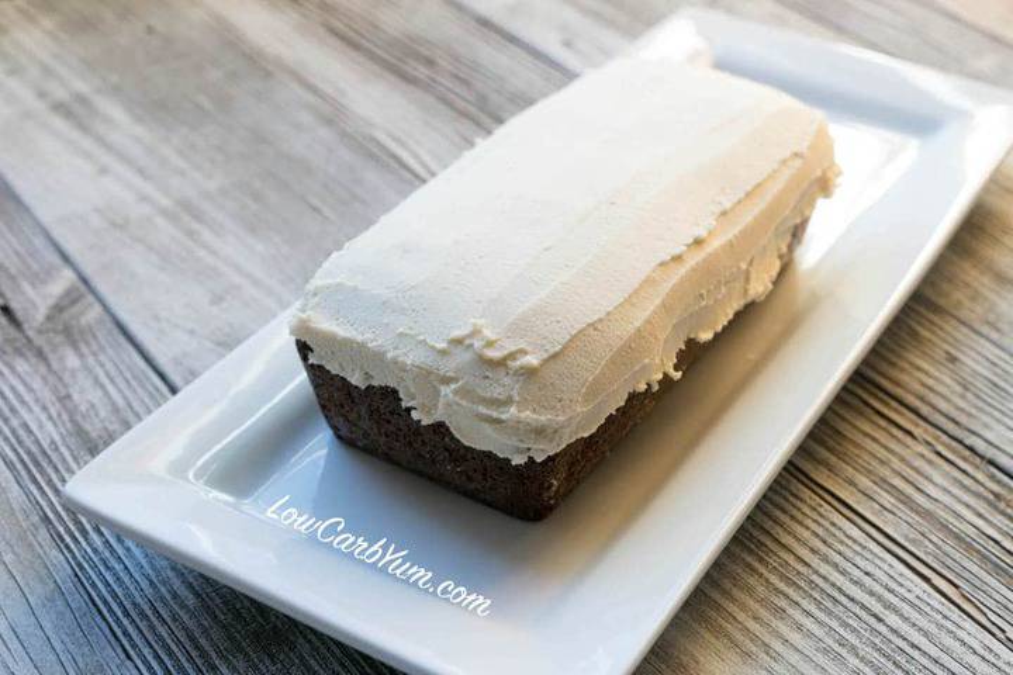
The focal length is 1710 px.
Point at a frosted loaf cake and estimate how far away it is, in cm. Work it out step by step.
Pixel: (562, 276)
Endpoints: (342, 436), (806, 107)
Span in pixels = √((806 - 342)² + (436 - 107)²) = 569 px
Physical span ≈ 19.0 cm
Distance from the camera = focal length × physical span / span in pixels = 1710 × 19.0 / 569 = 57.1 cm
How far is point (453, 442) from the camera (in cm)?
55.9
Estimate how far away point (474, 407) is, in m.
0.538
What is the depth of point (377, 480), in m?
0.586
